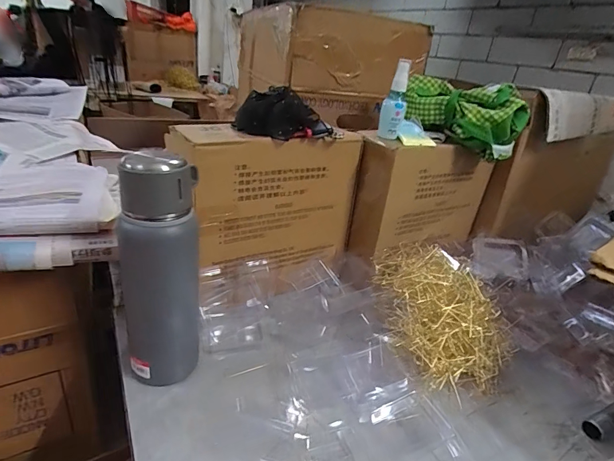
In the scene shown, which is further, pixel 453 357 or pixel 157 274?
pixel 453 357

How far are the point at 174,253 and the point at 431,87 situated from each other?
1.837ft

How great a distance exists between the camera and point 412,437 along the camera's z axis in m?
0.434

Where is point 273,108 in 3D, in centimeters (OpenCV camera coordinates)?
(-4.7, -17.0, 51.6)

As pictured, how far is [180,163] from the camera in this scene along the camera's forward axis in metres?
0.366

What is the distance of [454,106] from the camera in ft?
2.115

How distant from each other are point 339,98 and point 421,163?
27.7 centimetres

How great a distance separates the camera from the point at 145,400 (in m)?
0.439

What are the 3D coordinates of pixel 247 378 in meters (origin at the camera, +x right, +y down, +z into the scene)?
(-0.078, 0.192, 0.483)

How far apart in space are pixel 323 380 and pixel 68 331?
38.4 cm

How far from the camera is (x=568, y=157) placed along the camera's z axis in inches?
30.44

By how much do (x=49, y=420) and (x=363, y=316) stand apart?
54.3 cm

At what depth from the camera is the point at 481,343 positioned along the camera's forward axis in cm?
50.0

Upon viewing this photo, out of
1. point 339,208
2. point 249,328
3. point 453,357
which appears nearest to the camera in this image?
point 453,357

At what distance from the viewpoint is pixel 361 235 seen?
25.42 inches

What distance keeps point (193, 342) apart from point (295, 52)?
1.899 ft

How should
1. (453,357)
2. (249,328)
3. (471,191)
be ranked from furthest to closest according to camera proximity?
(471,191), (249,328), (453,357)

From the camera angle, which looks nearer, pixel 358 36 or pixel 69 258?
pixel 69 258

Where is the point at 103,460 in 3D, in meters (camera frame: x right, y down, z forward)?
(-0.380, 0.429, 0.694)

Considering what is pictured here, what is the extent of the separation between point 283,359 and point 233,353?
0.224ft

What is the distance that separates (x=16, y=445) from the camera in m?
0.600

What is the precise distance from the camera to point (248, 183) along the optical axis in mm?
531
